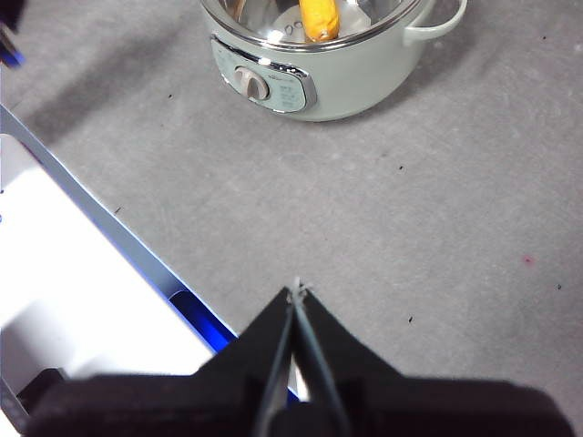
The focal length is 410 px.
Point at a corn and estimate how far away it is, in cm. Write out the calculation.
Position in the image: (318, 16)
Edge pixels: (301, 21), (339, 21)
Size in pixels = 339 - 301 = 38 px
Physical size ≈ 4.0 cm
Depth = focal length × physical size / size in pixels = 410 × 4.0 / 38 = 43.2 cm
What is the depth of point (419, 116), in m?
0.475
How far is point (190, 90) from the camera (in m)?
0.518
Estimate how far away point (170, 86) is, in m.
0.522
